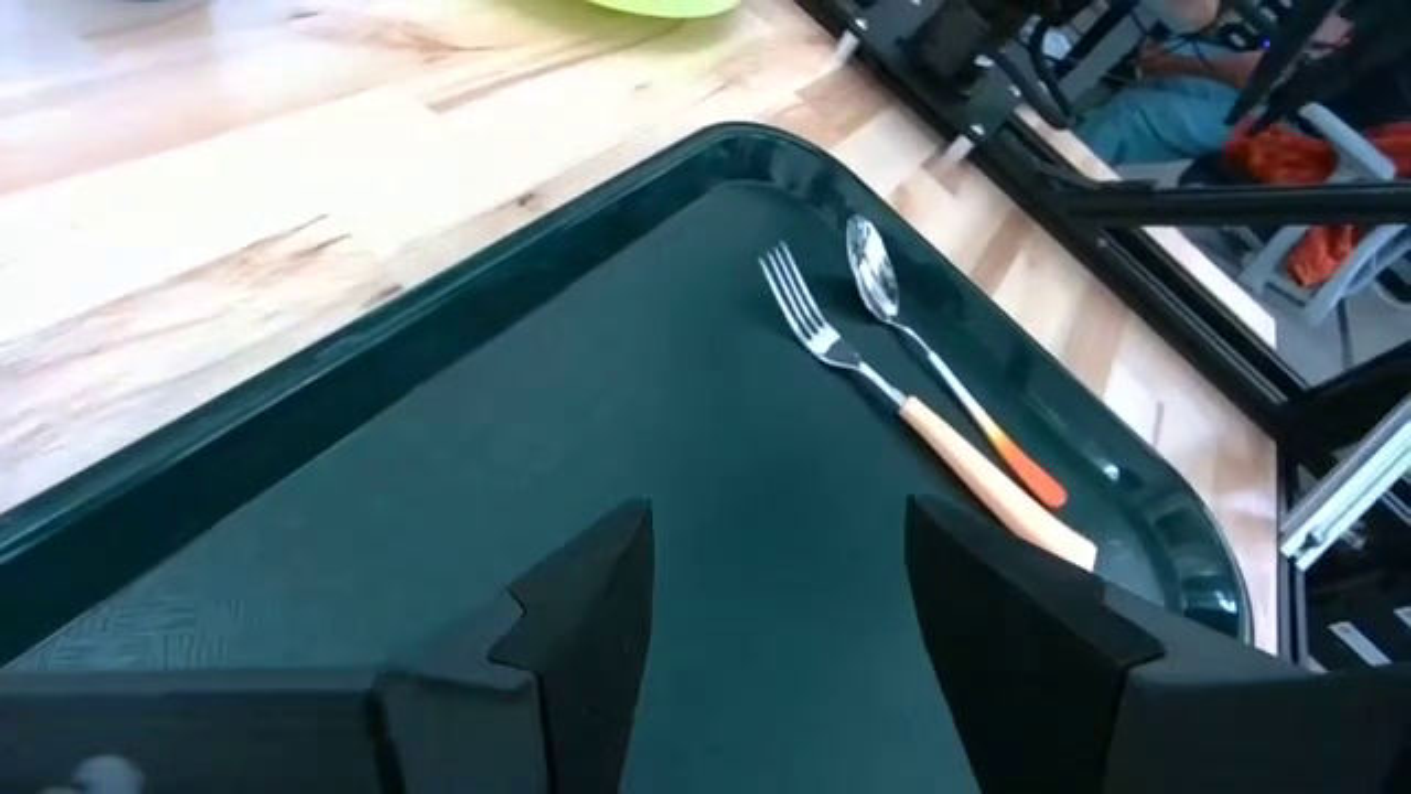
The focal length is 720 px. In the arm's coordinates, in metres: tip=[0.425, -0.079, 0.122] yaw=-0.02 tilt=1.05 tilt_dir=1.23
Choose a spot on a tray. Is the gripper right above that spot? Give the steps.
Tray: at (516, 400)
Where the gripper would land: (534, 700)
Offset right in the picture ≈ -0.021 m
Offset up in the picture ≈ 0.096 m
Picture right, in the arm's axes = (cos(yaw), sin(yaw)) = (cos(-0.02), sin(-0.02)) = (1.000, -0.020)
Picture up, in the arm's axes = (-sin(yaw), cos(yaw)) = (0.020, 1.000)
Move = offset right · picture right + offset up · picture up = -0.021 · (1.000, -0.020) + 0.096 · (0.020, 1.000) = (-0.019, 0.096) m
Goal = tip + move = (0.425, -0.079) + (-0.019, 0.096) = (0.406, 0.017) m
Length of the move = √((-0.019)² + 0.096²) = 0.098 m
Lined up (within 0.02 m)? 0.098 ≥ 0.02, so no
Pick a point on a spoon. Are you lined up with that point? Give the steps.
Spoon: at (869, 261)
Where the gripper would land: (534, 700)
Offset right in the picture ≈ 0.133 m
Offset up in the picture ≈ 0.220 m
Picture right, in the arm's axes = (cos(yaw), sin(yaw)) = (cos(-0.02), sin(-0.02)) = (1.000, -0.020)
Picture up, in the arm's axes = (-sin(yaw), cos(yaw)) = (0.020, 1.000)
Move = offset right · picture right + offset up · picture up = 0.133 · (1.000, -0.020) + 0.220 · (0.020, 1.000) = (0.137, 0.217) m
Goal = tip + move = (0.425, -0.079) + (0.137, 0.217) = (0.562, 0.138) m
Length of the move = √(0.137² + 0.217²) = 0.257 m
Lined up (within 0.02 m)? 0.257 ≥ 0.02, so no
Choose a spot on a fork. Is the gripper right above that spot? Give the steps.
Fork: at (1021, 514)
Where the gripper would land: (534, 700)
Offset right in the picture ≈ 0.201 m
Offset up in the picture ≈ 0.096 m
Picture right, in the arm's axes = (cos(yaw), sin(yaw)) = (cos(-0.02), sin(-0.02)) = (1.000, -0.020)
Picture up, in the arm's axes = (-sin(yaw), cos(yaw)) = (0.020, 1.000)
Move = offset right · picture right + offset up · picture up = 0.201 · (1.000, -0.020) + 0.096 · (0.020, 1.000) = (0.203, 0.092) m
Goal = tip + move = (0.425, -0.079) + (0.203, 0.092) = (0.628, 0.013) m
Length of the move = √(0.203² + 0.092²) = 0.223 m
Lined up (within 0.02 m)? 0.223 ≥ 0.02, so no
